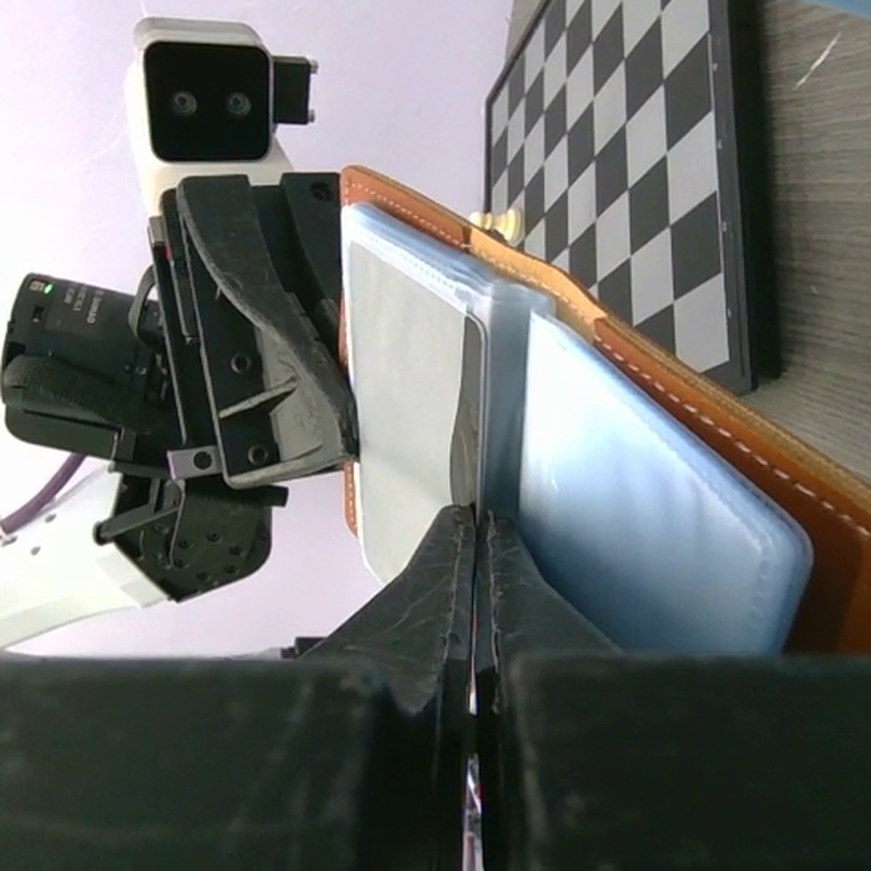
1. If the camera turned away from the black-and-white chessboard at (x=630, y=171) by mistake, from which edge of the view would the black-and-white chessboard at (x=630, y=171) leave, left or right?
Right.
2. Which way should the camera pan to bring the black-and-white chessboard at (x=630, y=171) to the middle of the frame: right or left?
Right.
